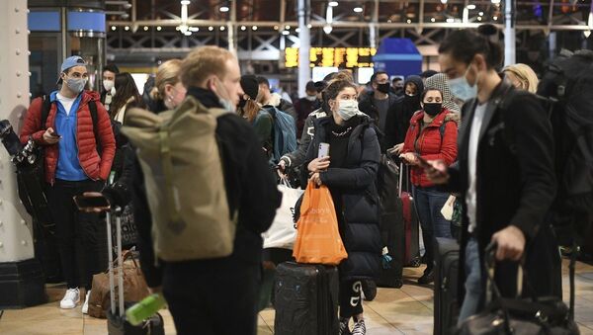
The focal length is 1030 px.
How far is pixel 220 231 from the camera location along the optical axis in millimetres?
3518

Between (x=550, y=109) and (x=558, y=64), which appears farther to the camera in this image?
(x=558, y=64)

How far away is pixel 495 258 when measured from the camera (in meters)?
3.64

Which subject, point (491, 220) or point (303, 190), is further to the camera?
point (303, 190)

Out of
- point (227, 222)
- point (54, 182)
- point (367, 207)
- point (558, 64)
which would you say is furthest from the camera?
point (54, 182)

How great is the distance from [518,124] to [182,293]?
1345mm

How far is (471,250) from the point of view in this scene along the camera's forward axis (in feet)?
13.0

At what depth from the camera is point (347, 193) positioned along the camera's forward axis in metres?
6.30

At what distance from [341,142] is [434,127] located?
1896 millimetres

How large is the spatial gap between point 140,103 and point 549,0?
88.0 feet

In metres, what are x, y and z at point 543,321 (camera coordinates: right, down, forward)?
(0.89, 0.56, 3.71)

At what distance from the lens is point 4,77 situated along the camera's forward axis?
779 centimetres

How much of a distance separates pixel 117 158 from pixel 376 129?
7.78 ft

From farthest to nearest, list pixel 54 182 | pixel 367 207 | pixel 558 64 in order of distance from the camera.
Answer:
1. pixel 54 182
2. pixel 367 207
3. pixel 558 64

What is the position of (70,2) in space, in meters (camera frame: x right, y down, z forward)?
(-3.16, -2.31, 14.38)

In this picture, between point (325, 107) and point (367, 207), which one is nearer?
point (367, 207)

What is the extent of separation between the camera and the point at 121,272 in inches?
234

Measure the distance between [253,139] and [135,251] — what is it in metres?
3.72

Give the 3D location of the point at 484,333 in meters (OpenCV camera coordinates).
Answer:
(0.66, 0.58, 3.59)

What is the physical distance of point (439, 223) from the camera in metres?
8.06

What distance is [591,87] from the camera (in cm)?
488

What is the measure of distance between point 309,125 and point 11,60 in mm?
2348

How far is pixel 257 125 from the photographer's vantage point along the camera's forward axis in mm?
4461
